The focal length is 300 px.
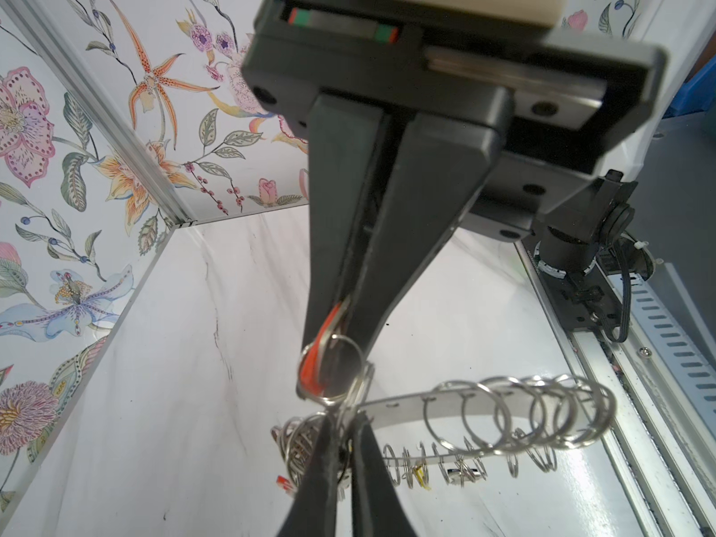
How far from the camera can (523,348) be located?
38.1cm

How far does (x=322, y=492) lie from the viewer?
0.065 metres

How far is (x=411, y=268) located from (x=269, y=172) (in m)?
0.696

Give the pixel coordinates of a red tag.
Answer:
[286,484]

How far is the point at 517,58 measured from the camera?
0.073 meters

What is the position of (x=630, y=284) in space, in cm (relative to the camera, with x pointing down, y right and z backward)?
(1.8, 32.6, -37.7)

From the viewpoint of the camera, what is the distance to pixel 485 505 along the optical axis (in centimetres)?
29.8

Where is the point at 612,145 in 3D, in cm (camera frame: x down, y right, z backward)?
(-2.9, 6.4, -7.8)

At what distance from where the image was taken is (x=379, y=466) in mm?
72

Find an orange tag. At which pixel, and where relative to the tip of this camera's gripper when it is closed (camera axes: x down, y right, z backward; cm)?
(313, 368), offset (-2.3, -0.7, 1.3)

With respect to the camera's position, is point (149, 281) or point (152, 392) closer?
point (152, 392)

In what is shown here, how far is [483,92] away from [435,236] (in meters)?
0.032

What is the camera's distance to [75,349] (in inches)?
20.66

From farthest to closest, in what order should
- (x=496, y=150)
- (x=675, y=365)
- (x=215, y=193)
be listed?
(x=215, y=193), (x=675, y=365), (x=496, y=150)

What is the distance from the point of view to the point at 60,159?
525mm

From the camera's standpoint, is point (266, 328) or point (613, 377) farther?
point (266, 328)

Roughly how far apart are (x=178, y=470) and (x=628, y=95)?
0.499 meters

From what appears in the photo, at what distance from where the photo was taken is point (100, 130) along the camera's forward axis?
1.965ft

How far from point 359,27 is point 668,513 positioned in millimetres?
414

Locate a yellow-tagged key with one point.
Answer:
(420,475)

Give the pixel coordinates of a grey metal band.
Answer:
[404, 403]
